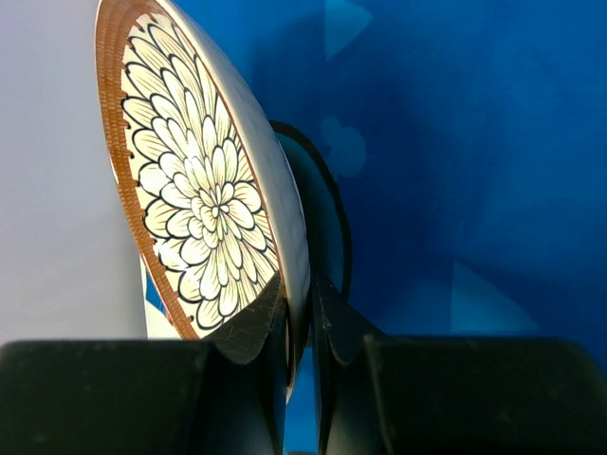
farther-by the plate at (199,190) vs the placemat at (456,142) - 0.078 metres
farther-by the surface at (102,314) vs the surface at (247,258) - 0.395 metres
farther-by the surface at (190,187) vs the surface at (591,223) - 0.118 metres
